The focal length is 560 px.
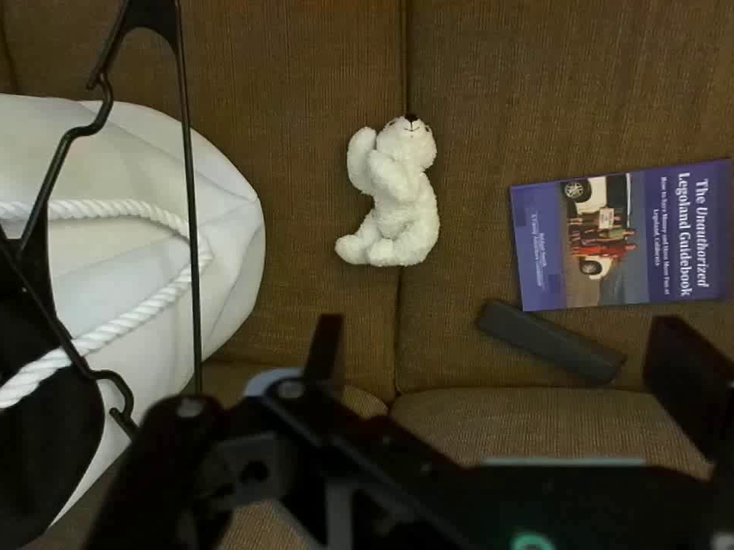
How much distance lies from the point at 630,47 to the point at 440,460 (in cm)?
61.0

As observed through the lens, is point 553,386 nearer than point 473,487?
No

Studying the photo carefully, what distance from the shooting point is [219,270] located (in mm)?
602

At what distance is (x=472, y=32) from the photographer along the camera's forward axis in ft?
2.006

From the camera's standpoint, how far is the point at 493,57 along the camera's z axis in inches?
24.11

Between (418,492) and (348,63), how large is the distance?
0.636 meters

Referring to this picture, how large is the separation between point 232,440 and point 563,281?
60.5 cm

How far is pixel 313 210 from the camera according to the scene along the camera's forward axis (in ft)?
2.345

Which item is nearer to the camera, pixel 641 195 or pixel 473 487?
pixel 473 487

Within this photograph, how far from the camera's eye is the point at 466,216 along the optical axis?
0.671m

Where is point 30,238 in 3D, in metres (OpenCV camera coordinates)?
(-0.221, -0.024, 0.377)

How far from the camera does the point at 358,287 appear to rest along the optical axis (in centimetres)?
72.9

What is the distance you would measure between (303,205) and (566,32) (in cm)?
36.0

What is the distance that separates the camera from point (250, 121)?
27.69 inches

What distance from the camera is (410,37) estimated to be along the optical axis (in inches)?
24.92

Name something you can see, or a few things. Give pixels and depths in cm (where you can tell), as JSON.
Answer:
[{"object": "plush bear", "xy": [399, 203], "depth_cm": 63.4}, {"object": "thick twisted rope handle", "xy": [122, 324]}, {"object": "purple paperback book", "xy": [658, 244], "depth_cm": 61.5}]

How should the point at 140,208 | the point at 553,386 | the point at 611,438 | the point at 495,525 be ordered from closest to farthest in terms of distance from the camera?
the point at 495,525
the point at 140,208
the point at 611,438
the point at 553,386

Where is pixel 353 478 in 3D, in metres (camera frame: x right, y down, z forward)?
(-0.002, 0.033, 0.090)
